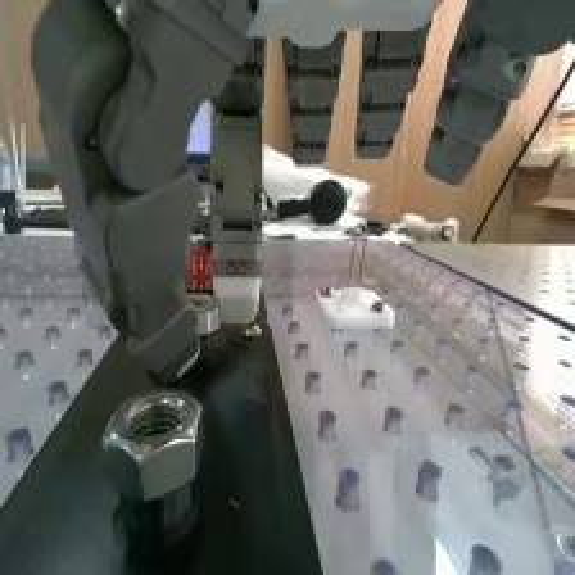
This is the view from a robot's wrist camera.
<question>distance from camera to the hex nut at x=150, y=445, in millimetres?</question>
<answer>68</answer>
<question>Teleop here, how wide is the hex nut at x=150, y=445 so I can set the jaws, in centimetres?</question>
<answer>1.8</answer>
